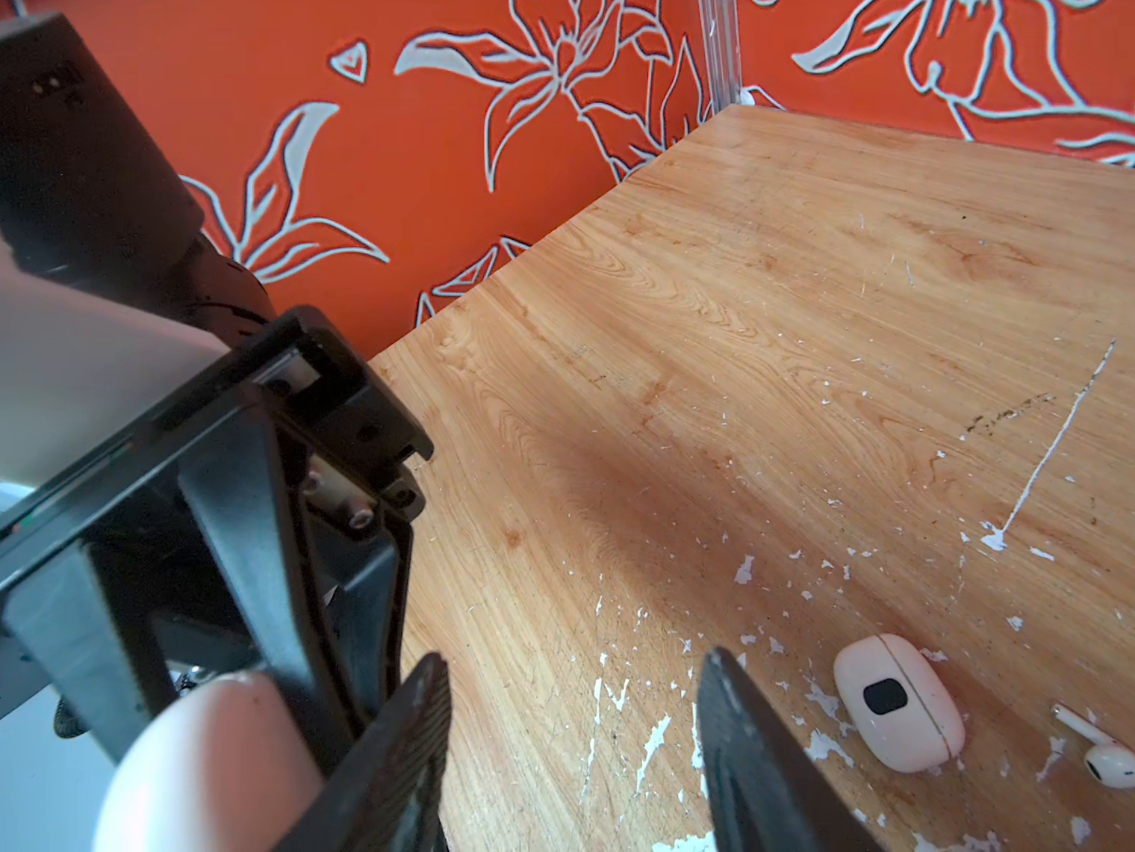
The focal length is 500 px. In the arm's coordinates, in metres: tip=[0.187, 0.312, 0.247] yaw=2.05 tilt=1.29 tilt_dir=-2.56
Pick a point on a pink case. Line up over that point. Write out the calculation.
Pink case: pixel (913, 735)
Spot straight below the gripper: (736, 848)
Error right in the image ≈ 0.091 m
Error up in the image ≈ 0.033 m
Image right, in the arm's axes = (cos(yaw), sin(yaw)) = (cos(2.05), sin(2.05)) = (-0.461, 0.887)
Image up, in the arm's axes = (-sin(yaw), cos(yaw)) = (-0.887, -0.461)
Move = error right * image right + error up * image up = 0.091 * (-0.461, 0.887) + 0.033 * (-0.887, -0.461) = (-0.071, 0.066) m
New position = tip + move = (0.187, 0.312) + (-0.071, 0.066) = (0.116, 0.378) m
Length of the move = sqrt((-0.071)^2 + 0.066^2) = 0.097 m
Lined up to begin with (within 0.02 m)? 0.097 >= 0.02, so no
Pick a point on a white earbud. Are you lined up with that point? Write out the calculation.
White earbud: pixel (1112, 763)
Spot straight below the gripper: (736, 848)
Error right in the image ≈ 0.165 m
Error up in the image ≈ 0.021 m
Image right, in the arm's axes = (cos(yaw), sin(yaw)) = (cos(2.05), sin(2.05)) = (-0.461, 0.887)
Image up, in the arm's axes = (-sin(yaw), cos(yaw)) = (-0.887, -0.461)
Move = error right * image right + error up * image up = 0.165 * (-0.461, 0.887) + 0.021 * (-0.887, -0.461) = (-0.095, 0.137) m
New position = tip + move = (0.187, 0.312) + (-0.095, 0.137) = (0.092, 0.449) m
Length of the move = sqrt((-0.095)^2 + 0.137^2) = 0.167 m
Lined up (within 0.02 m)? 0.167 >= 0.02, so no
